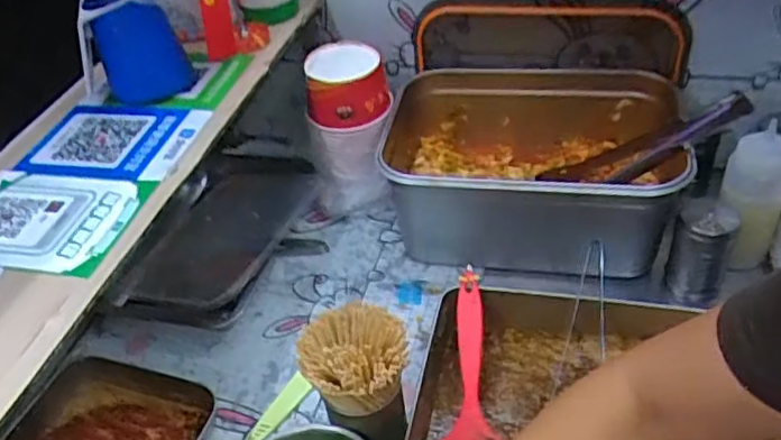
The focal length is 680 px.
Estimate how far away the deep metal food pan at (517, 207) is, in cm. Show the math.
Opposite edges: (380, 167), (695, 171)
Actual span ≈ 39.7 cm
Apparent span = √((695 - 380)² + (171 - 167)²) = 315 px
Depth = focal length · actual span / apparent span = 680 · 39.7 / 315 = 85.7 cm
